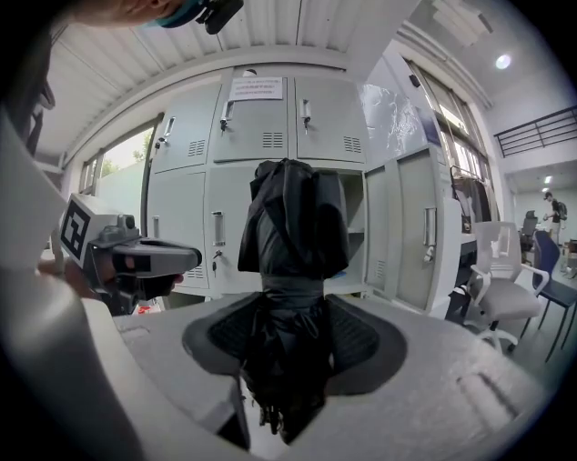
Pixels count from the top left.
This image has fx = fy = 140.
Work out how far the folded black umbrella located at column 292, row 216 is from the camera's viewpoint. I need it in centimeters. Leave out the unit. 9.4
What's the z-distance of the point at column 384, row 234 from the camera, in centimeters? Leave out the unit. 38.9
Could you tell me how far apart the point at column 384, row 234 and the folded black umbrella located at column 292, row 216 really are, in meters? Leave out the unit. 0.424
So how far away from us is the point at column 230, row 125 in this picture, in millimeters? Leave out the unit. 402
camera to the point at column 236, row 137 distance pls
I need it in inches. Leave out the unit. 16.0
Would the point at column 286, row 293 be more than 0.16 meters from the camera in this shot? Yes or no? No.
